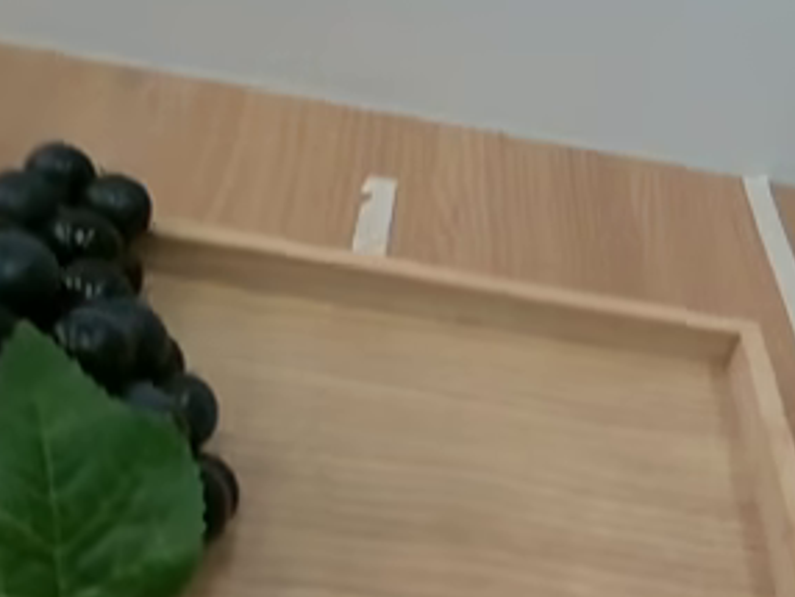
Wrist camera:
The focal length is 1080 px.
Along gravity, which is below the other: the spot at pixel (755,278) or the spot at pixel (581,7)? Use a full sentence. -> The one that's lower is the spot at pixel (755,278).
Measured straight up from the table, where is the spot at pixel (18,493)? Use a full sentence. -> Measured up from the table, the spot at pixel (18,493) is at 51 millimetres.
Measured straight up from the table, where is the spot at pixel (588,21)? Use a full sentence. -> Relative to the table, the height of the spot at pixel (588,21) is 55 millimetres.
